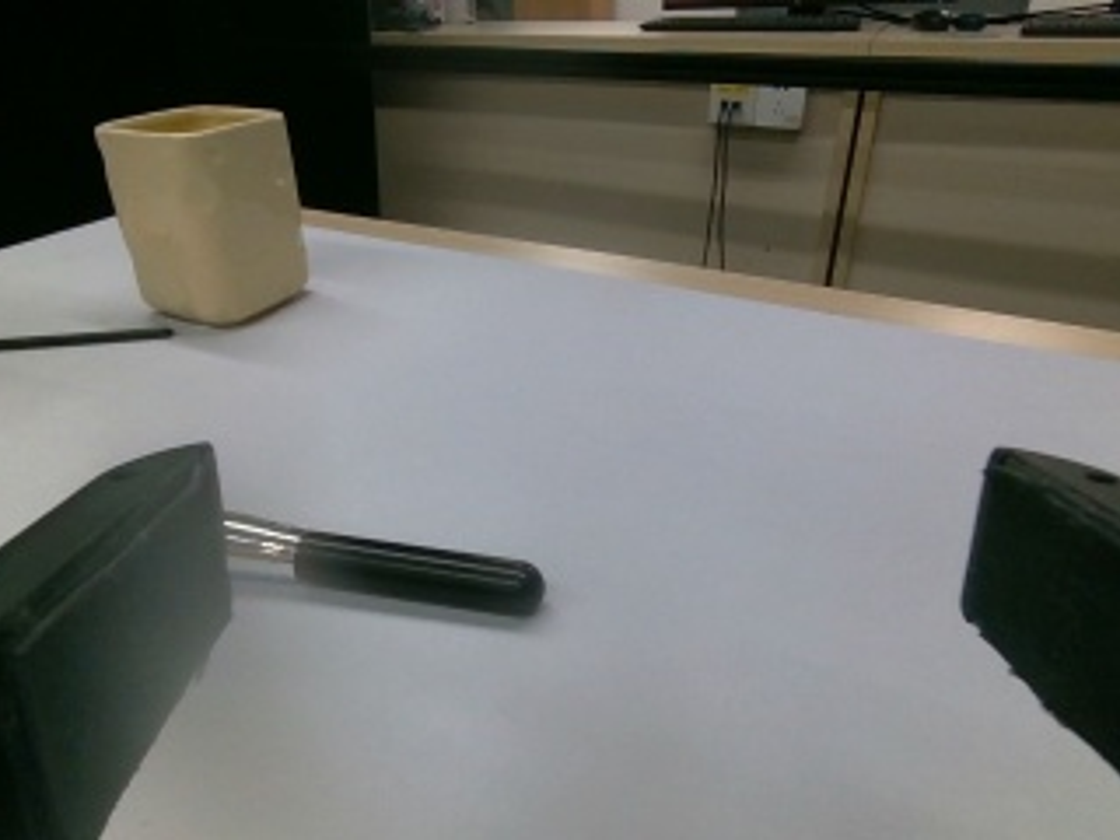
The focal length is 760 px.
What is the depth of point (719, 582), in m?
0.248
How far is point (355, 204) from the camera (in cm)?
142.4
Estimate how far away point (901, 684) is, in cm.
21.0
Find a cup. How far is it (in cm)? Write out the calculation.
Position in the image: (197, 162)
Edges: (124, 231), (296, 199)
Size in pixels = sqrt((296 - 124)**2 + (231 - 199)**2) = 175 px
Actual size ~ 9.6 cm
Distance from the camera = focal length * actual size / size in pixels = 760 * 9.6 / 175 = 41.7 cm
